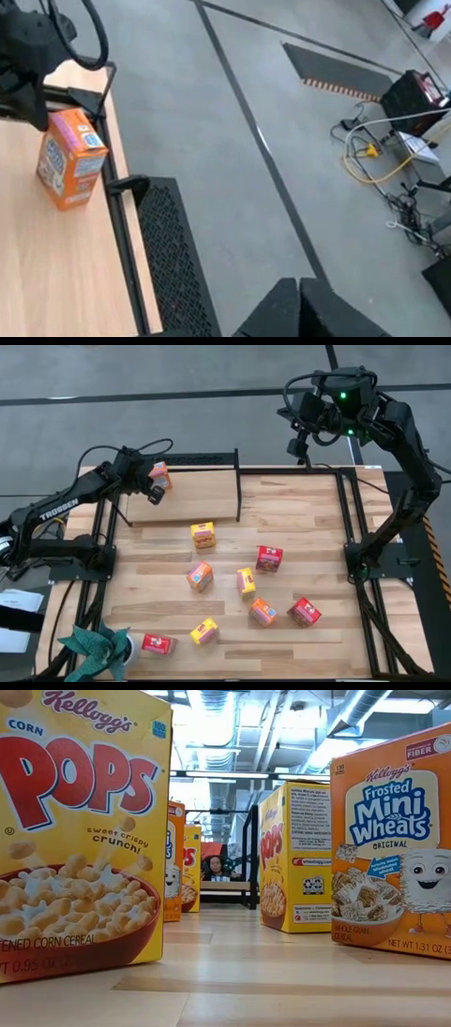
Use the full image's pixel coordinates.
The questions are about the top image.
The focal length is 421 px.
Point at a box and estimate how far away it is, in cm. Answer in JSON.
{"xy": [71, 160], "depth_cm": 50.9}
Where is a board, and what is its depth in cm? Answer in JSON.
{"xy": [23, 275], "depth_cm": 50.4}
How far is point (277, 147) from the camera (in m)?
2.527
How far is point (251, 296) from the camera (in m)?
1.820
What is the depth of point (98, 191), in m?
0.623
